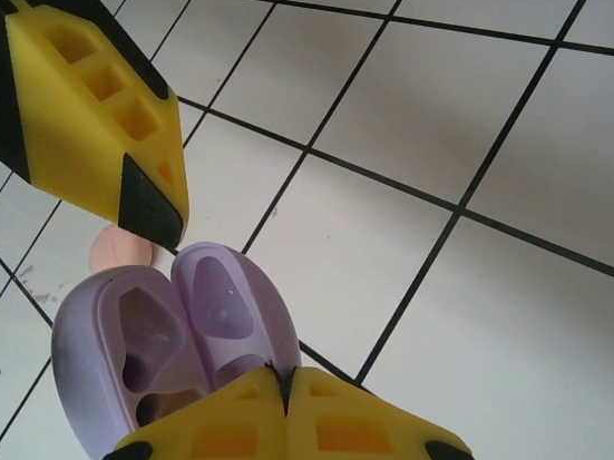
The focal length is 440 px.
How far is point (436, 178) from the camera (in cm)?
22.9
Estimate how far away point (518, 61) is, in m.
0.228
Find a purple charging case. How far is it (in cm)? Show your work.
Position in the image: (145, 343)
Edge pixels: (57, 386), (272, 284)
Size in the image = √((272 - 57)² + (386 - 284)²) = 238 px
Actual size ≈ 4.7 cm
Distance from the camera = focal length · actual size / size in the image = 440 · 4.7 / 238 = 8.7 cm
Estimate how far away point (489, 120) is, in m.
0.225
